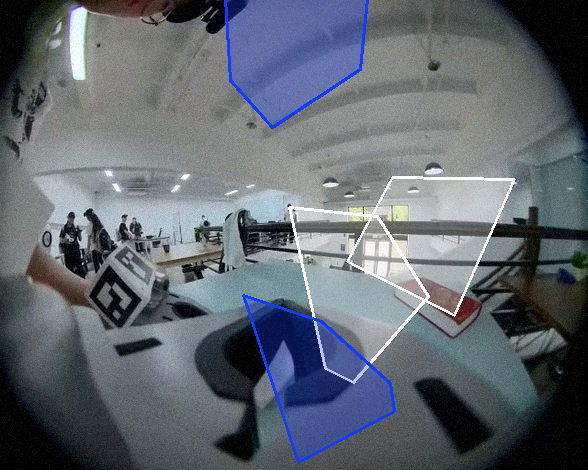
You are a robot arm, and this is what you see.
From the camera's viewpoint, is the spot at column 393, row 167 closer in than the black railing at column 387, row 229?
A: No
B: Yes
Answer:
A: No
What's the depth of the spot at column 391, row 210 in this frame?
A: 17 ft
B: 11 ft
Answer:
A: 17 ft
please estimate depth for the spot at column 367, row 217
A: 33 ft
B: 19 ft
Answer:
B: 19 ft
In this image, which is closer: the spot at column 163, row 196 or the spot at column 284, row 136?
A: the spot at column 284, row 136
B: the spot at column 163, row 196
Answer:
A: the spot at column 284, row 136
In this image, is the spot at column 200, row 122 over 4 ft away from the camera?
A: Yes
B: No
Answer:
A: Yes
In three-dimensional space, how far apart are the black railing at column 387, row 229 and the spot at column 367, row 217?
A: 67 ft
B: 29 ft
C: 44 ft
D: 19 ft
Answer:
D: 19 ft
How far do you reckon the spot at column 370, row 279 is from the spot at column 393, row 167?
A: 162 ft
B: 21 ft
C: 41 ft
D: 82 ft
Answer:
B: 21 ft
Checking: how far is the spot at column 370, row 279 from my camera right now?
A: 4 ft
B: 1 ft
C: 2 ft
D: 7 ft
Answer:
C: 2 ft
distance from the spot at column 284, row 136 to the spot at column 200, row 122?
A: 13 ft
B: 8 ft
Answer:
B: 8 ft
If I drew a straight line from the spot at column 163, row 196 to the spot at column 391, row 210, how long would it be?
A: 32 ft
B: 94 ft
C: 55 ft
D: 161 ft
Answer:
A: 32 ft
